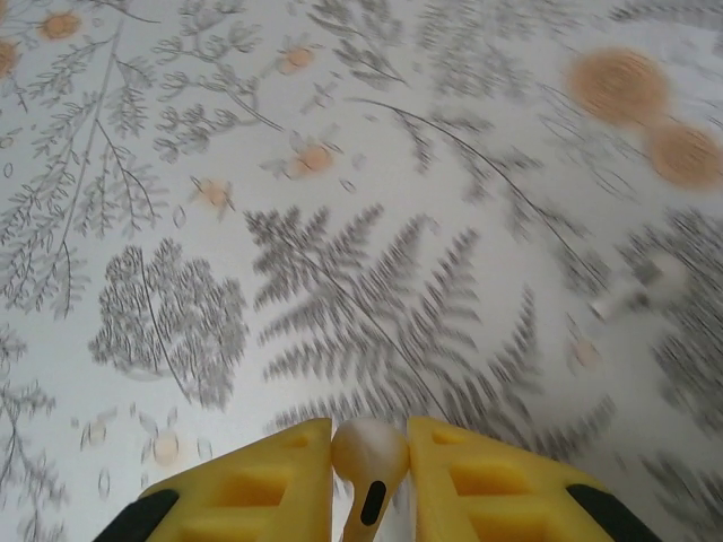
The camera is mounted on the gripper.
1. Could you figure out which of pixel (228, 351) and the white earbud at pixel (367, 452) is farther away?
pixel (228, 351)
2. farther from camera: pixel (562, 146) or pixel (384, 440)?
pixel (562, 146)
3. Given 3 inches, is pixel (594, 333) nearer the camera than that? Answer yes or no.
no
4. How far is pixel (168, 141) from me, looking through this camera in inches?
7.7
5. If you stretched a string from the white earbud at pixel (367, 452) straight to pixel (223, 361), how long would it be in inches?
3.6
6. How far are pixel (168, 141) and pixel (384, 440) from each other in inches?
6.7
